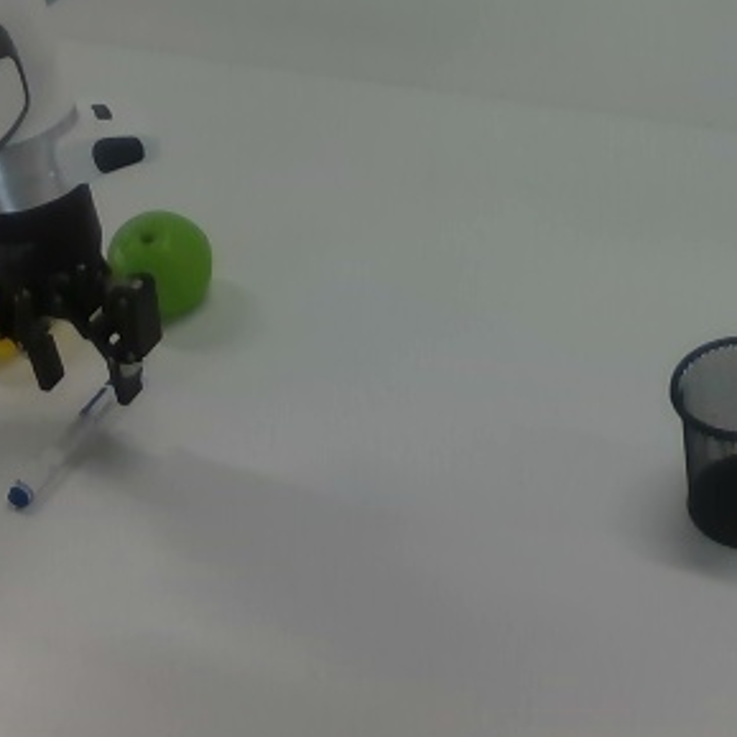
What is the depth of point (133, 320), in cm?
102.8
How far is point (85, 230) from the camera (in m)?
1.02
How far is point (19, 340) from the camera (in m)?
1.08
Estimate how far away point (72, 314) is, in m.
1.04
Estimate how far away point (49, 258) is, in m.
1.00
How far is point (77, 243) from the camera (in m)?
1.01
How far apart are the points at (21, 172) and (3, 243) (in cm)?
6.1
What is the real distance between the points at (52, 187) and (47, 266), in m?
0.06
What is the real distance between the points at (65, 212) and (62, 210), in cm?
0.3
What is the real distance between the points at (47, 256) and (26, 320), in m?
0.08
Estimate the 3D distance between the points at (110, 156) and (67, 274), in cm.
9.3
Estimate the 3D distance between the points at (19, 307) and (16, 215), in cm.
9.2
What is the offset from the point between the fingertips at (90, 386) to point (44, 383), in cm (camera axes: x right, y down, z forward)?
-3.3, -0.2, 0.1
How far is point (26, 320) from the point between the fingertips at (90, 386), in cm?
7.4
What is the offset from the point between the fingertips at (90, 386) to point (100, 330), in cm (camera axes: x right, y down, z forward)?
2.1, -4.5, -5.5
